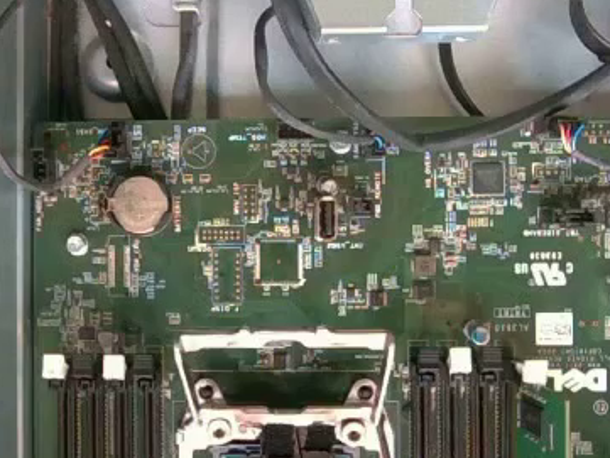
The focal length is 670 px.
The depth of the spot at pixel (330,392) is 24.0cm.
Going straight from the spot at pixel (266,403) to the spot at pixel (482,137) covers 11.9cm.
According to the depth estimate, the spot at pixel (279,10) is 16.8cm from the camera.
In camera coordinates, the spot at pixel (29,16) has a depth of 22.9cm.
